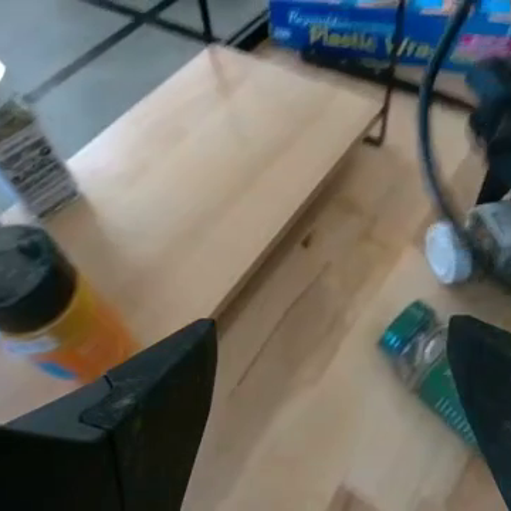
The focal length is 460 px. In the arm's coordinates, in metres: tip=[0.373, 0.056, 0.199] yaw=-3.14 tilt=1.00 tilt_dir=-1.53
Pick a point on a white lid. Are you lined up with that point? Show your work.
White lid: at (447, 256)
Going straight down, the gripper lands at: (323, 483)
Gap right in the picture ~ 0.092 m
Gap up in the picture ~ 0.142 m
Picture right, in the arm's axes = (cos(yaw), sin(yaw)) = (cos(-3.14), sin(-3.14)) = (-1.000, -0.002)
Picture up, in the arm's axes = (-sin(yaw), cos(yaw)) = (0.002, -1.000)
Move = gap right * picture right + gap up * picture up = 0.092 * (-1.000, -0.002) + 0.142 * (0.002, -1.000) = (-0.092, -0.142) m
Goal = tip + move = (0.373, 0.056) + (-0.092, -0.142) = (0.281, -0.086) m
Distance to move = sqrt((-0.092)**2 + (-0.142)**2) = 0.169 m
Lined up (within 0.02 m)? 0.169 >= 0.02, so no
